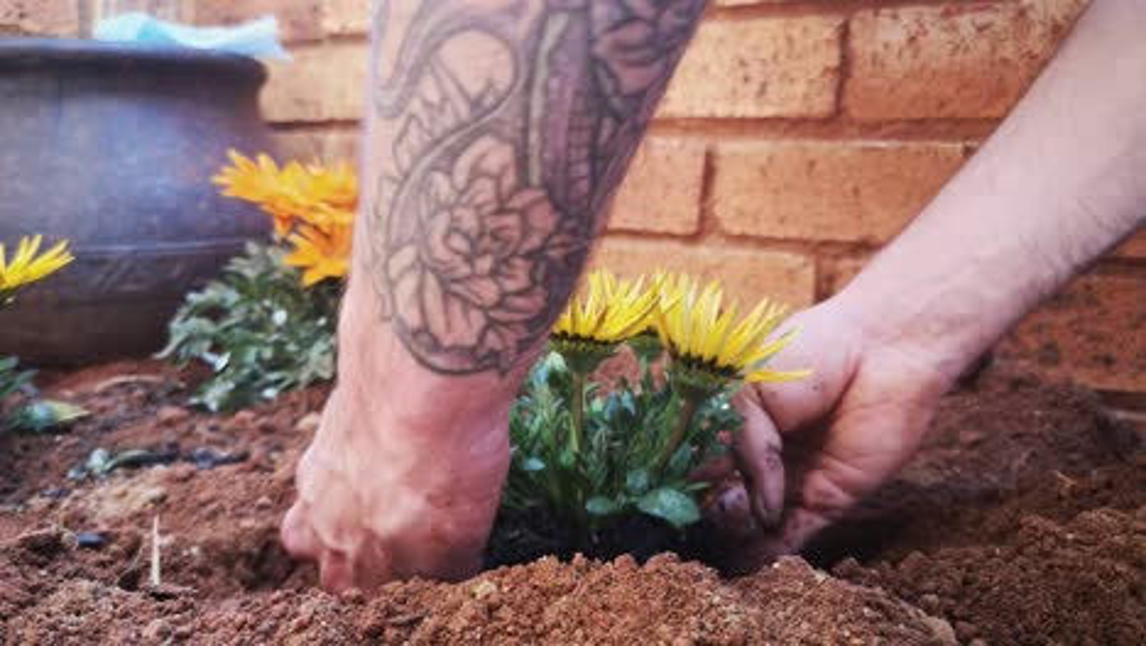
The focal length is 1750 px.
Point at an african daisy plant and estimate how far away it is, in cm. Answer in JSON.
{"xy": [640, 414], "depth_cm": 103.4}
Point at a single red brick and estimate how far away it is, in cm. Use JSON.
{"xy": [826, 187], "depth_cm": 139.2}
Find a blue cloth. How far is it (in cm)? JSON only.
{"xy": [197, 35], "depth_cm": 162.5}
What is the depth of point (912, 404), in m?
1.06
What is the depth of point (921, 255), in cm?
107.7
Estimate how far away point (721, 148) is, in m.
1.45
